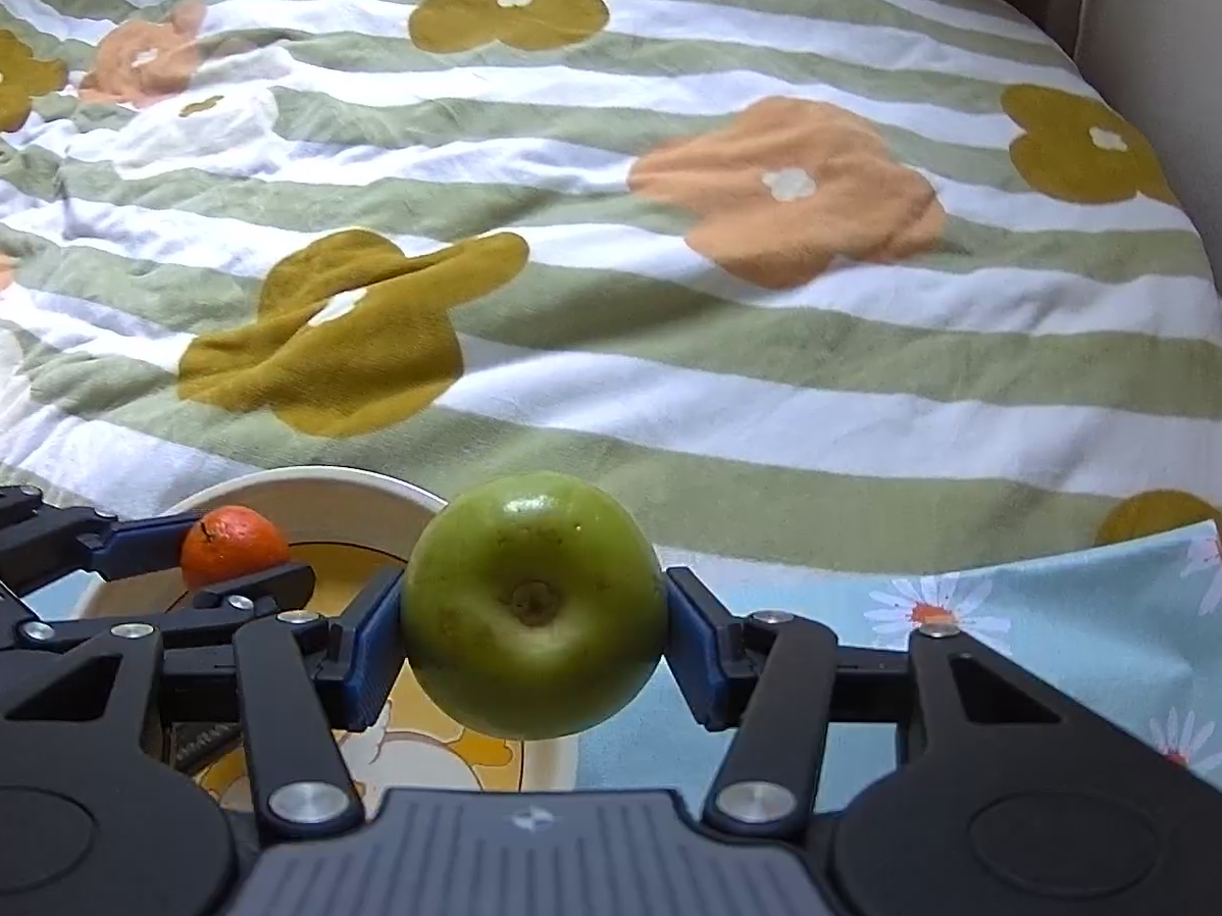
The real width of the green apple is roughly 4.2 cm.
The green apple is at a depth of 11.4 cm.
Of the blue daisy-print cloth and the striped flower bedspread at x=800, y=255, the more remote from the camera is the striped flower bedspread.
